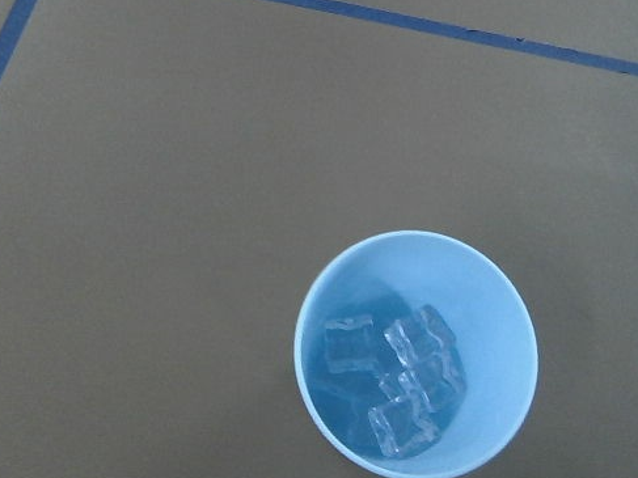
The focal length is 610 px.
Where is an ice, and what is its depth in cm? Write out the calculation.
Position in the image: (402, 426)
Edge pixels: (377, 438), (427, 416)
Span in pixels = √((427 − 377)² + (438 − 416)²) = 55 px
Real span ≈ 2.1 cm
Distance from the camera = focal length × real span / span in pixels = 610 × 2.1 / 55 = 23.3 cm
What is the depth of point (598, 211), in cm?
32.0
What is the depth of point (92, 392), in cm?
24.3
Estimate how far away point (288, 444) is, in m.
0.25
